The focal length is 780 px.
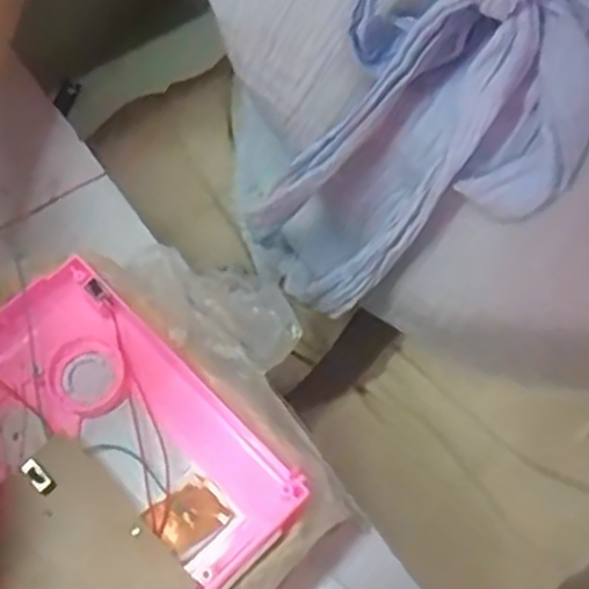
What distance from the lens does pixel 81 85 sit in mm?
987

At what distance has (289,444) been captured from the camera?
0.288m

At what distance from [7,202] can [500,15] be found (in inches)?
9.99

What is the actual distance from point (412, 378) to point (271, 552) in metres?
0.165

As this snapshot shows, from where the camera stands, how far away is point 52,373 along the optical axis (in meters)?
0.298

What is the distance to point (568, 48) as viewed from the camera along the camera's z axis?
0.712 feet

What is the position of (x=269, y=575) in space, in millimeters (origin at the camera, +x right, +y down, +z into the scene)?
(-10, 95, 269)

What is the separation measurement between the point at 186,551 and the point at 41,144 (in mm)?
218

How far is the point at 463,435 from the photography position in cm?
41.1

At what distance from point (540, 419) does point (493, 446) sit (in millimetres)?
28

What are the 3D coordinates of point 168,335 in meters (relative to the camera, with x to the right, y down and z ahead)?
(-0.050, 0.016, 0.303)

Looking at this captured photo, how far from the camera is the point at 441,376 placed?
408 mm

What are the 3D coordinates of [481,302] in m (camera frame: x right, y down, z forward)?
(0.063, 0.002, 0.284)

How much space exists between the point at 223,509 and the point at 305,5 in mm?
183

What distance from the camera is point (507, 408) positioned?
1.302ft

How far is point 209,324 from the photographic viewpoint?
310 mm

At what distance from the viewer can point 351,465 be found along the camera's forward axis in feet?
1.399

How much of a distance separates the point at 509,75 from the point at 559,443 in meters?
0.223
